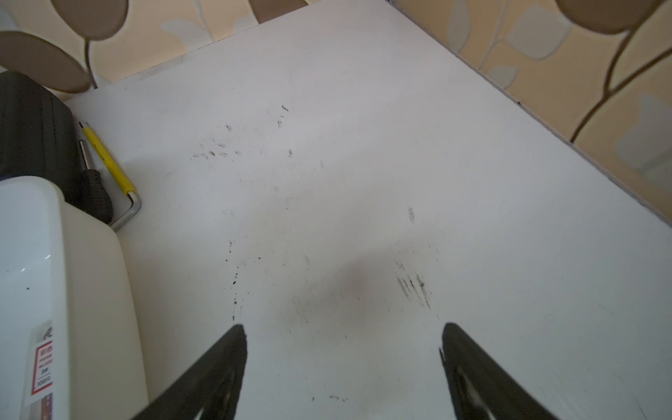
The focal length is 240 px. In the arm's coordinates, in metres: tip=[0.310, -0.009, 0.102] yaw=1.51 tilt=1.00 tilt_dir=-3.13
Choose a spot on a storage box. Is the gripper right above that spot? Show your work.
Storage box: pixel (73, 273)
Going straight down, the gripper lands at: (356, 346)
Error right in the image ≈ -0.175 m
Error up in the image ≈ 0.035 m
Image right, in the arm's axes = (cos(yaw), sin(yaw)) = (cos(1.51), sin(1.51)) = (0.061, 0.998)
Image up, in the arm's axes = (-sin(yaw), cos(yaw)) = (-0.998, 0.061)
Move = error right × image right + error up × image up = -0.175 × (0.061, 0.998) + 0.035 × (-0.998, 0.061) = (-0.046, -0.173) m
Target = tip + move = (0.310, -0.009) + (-0.046, -0.173) = (0.264, -0.182) m
Length of the move = √((-0.046)² + (-0.173)²) = 0.179 m
Lined up (within 0.02 m)? 0.179 ≥ 0.02, so no
